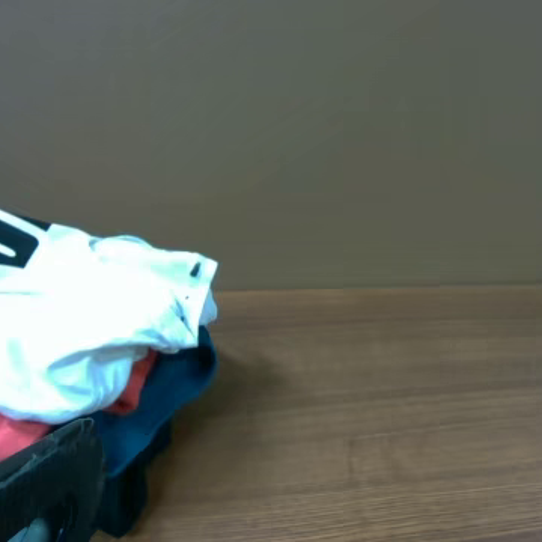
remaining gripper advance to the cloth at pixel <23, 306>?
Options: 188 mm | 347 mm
188 mm
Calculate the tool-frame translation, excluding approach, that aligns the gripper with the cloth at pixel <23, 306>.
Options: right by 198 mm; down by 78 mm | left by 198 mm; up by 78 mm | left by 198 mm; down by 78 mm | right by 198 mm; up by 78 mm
left by 198 mm; down by 78 mm
